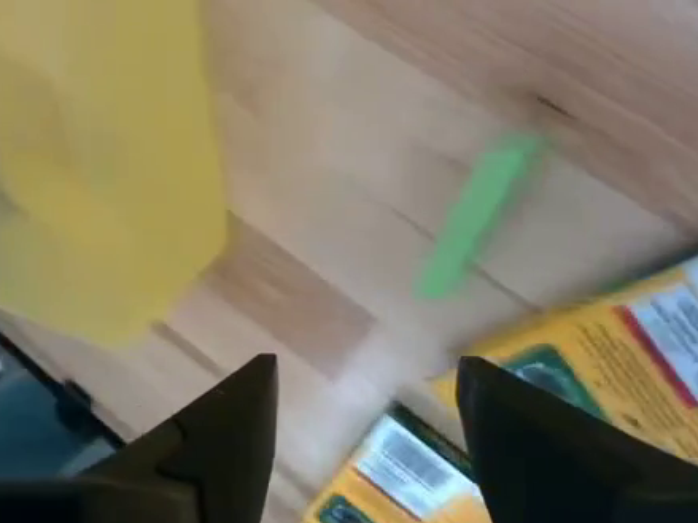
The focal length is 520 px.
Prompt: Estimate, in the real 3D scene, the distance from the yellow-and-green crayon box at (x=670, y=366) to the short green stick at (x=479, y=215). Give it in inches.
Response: approximately 2.8 inches

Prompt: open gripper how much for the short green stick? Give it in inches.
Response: approximately 0.6 inches

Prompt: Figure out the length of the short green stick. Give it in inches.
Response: approximately 2.5 inches

